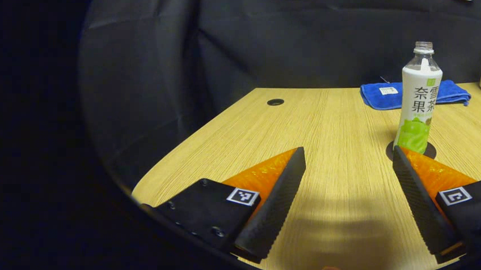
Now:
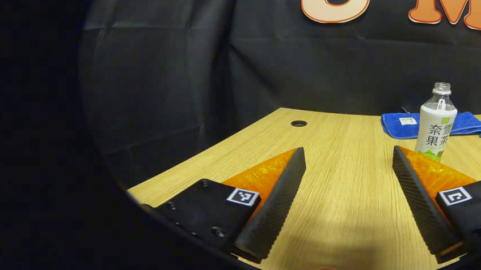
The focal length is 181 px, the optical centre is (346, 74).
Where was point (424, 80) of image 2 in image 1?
[402, 48]
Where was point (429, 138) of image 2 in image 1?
[415, 104]
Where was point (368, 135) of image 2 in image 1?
[348, 108]
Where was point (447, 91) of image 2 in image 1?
[430, 50]
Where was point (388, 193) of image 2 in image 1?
[378, 169]
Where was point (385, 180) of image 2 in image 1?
[372, 156]
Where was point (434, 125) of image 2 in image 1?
[419, 88]
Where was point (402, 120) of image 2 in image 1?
[382, 90]
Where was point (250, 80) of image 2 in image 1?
[222, 63]
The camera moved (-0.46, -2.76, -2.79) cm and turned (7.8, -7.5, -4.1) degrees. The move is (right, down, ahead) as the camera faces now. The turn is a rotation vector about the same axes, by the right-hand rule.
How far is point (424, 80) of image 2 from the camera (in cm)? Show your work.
In image 1: (402, 48)
Lens distortion: too large to triangulate
Estimated depth ≈ 69.0 cm
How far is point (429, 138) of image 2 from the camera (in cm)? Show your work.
In image 1: (415, 104)
Lens distortion: too large to triangulate
Estimated depth ≈ 25.6 cm
